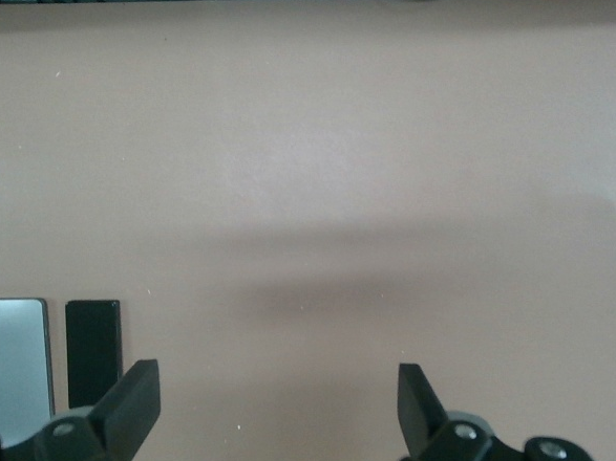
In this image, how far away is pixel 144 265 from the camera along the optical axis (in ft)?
1.84

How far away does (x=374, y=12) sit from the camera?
1.738 feet

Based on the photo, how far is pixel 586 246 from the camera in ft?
1.84

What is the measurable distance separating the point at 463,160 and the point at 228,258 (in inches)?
13.70

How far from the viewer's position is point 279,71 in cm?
53.6

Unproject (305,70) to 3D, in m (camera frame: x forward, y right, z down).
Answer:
(0.537, -0.003, -0.213)

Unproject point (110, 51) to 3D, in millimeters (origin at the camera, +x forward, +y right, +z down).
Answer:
(532, -261, -237)

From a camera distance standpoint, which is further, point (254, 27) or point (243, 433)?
point (243, 433)

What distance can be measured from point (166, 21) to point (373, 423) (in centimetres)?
62.3

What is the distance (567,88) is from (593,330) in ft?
1.12

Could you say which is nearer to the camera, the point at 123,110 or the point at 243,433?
the point at 123,110

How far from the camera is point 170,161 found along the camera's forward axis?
1.795 ft

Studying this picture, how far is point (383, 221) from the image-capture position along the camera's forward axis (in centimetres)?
55.7

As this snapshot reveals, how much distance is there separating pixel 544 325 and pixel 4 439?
78.0 cm

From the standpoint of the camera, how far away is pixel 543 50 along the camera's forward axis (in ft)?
1.76

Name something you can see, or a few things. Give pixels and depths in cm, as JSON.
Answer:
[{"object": "black phone", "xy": [93, 350], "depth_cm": 56.4}, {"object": "closed silver laptop", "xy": [8, 354], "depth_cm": 56.3}]

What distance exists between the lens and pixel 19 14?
0.53 metres
